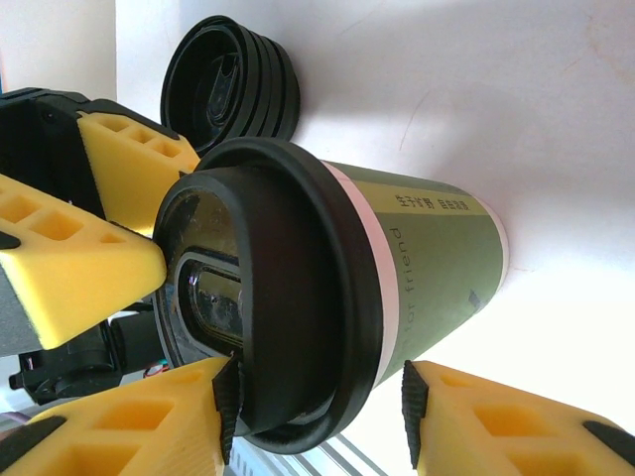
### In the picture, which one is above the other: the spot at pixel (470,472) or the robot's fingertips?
the robot's fingertips

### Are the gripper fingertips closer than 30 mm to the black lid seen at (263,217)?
no

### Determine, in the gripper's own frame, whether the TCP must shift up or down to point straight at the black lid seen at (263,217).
up

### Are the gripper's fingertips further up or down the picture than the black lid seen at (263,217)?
down

